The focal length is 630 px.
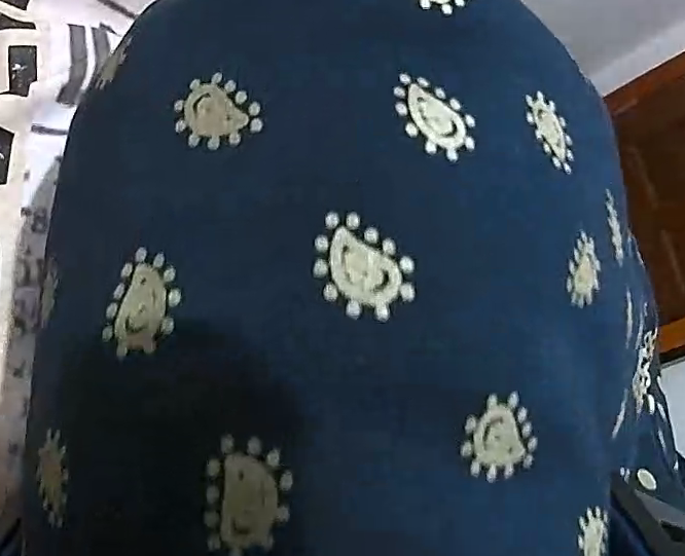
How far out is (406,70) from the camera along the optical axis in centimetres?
8.2

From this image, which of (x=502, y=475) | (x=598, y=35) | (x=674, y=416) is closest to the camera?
(x=502, y=475)

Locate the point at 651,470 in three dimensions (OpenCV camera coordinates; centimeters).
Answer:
(8.9, 5.4, 16.0)

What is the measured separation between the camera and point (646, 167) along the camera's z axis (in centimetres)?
181.8

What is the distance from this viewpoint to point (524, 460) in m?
0.072

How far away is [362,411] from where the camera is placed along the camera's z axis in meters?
0.068

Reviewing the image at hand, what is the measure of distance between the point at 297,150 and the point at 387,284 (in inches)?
0.80

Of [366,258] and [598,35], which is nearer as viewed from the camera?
[366,258]

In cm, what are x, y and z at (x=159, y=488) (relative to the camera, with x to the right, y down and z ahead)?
(-2.1, 2.4, 6.8)

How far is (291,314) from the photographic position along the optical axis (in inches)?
2.79

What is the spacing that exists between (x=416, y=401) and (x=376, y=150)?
0.031 meters

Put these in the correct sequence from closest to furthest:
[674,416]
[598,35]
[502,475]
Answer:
[502,475] → [674,416] → [598,35]

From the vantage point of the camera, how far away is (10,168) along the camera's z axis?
135 millimetres

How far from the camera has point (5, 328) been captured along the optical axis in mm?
119

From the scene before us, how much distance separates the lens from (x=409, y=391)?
0.230 feet

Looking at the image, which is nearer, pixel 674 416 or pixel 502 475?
pixel 502 475

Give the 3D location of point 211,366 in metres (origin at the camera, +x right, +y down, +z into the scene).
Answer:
(-0.015, 0.010, 0.071)

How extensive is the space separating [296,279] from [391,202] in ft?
0.049

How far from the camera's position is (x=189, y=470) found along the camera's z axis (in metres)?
0.068

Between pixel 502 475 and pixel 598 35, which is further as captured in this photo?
pixel 598 35
